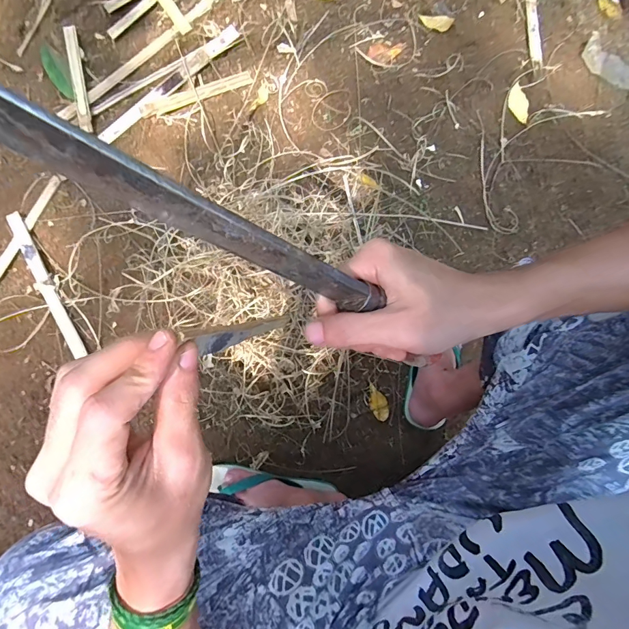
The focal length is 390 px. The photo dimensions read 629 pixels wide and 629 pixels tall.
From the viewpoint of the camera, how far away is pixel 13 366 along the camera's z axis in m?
0.785

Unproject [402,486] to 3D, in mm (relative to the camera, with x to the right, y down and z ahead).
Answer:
(120, 234, 528)

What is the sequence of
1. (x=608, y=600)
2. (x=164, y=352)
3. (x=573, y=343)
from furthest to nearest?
(x=573, y=343), (x=608, y=600), (x=164, y=352)

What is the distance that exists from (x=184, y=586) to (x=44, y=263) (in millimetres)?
801

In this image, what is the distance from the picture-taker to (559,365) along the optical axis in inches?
15.81

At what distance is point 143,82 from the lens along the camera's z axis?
0.847 meters

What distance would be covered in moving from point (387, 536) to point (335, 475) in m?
0.300

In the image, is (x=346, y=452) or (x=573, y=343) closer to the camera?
(x=573, y=343)

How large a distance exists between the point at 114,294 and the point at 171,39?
569 millimetres

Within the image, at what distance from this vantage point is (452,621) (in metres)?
0.283

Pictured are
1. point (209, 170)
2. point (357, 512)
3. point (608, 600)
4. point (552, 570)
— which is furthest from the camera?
point (209, 170)

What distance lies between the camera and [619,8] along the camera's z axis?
0.986 m

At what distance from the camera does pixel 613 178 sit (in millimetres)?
868

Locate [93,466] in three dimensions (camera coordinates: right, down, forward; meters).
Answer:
(-0.094, 0.064, 0.164)

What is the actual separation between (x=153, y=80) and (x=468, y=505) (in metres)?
0.987

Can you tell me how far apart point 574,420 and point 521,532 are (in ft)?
0.444

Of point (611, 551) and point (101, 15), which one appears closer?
point (611, 551)

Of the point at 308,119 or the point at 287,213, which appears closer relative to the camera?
the point at 287,213

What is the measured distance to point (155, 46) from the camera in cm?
85.0

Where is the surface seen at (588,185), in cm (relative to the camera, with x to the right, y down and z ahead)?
(61.1, -28.8, 86.5)

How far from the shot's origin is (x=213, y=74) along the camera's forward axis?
85.0cm

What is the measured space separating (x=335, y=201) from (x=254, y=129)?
0.778 ft

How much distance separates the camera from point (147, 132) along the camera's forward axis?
2.751 feet
